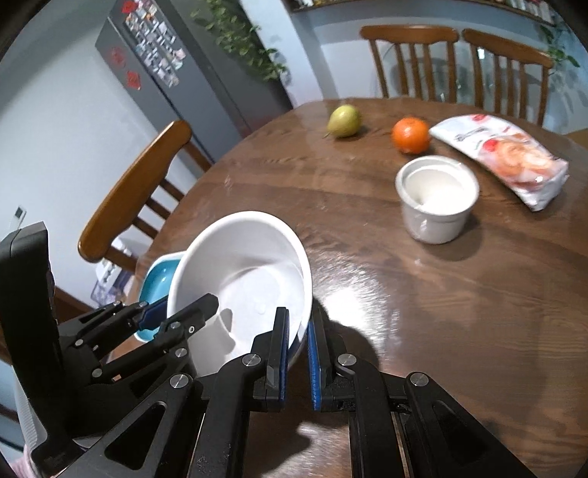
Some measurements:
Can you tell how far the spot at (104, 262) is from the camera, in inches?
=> Looks like 49.5in.
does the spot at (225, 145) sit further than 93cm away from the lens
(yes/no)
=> Yes.
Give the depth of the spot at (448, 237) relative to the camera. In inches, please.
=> That's 8.2in.
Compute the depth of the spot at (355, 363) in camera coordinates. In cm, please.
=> Depth: 7.5cm.
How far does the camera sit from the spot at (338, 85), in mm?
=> It's roughly 1231mm from the lens.
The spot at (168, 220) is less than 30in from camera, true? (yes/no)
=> Yes.
